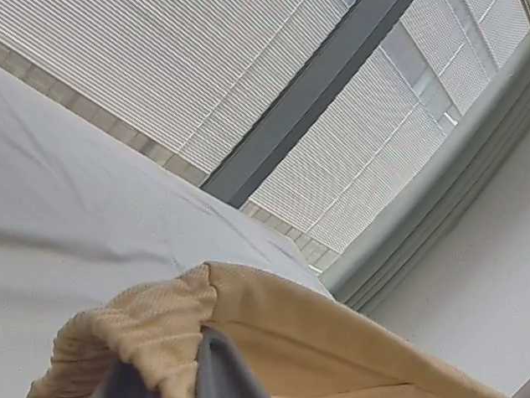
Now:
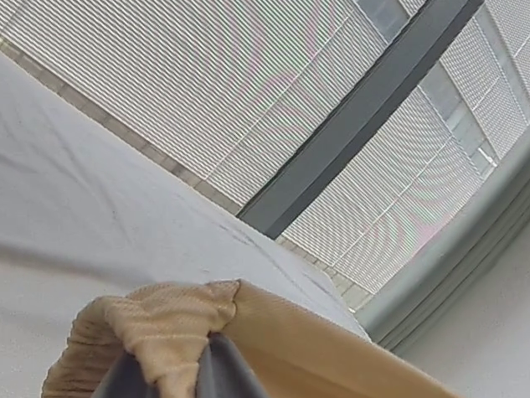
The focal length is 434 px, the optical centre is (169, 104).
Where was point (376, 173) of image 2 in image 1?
[341, 138]
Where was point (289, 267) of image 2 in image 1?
[253, 236]
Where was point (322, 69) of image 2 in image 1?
[284, 38]
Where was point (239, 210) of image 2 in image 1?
[205, 180]
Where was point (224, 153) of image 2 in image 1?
[192, 125]
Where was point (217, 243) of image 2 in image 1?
[179, 214]
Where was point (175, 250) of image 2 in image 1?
[138, 221]
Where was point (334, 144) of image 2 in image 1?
[298, 111]
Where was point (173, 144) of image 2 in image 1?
[139, 117]
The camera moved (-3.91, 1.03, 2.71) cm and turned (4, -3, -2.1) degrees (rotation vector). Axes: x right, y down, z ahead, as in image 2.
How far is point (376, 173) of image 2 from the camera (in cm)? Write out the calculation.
Match in image 1: (341, 138)
Lens distortion: too large to triangulate
Estimated depth ≈ 149.3 cm
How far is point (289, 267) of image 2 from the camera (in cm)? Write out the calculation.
Match in image 1: (253, 236)
Lens distortion: too large to triangulate
Estimated depth ≈ 128.3 cm
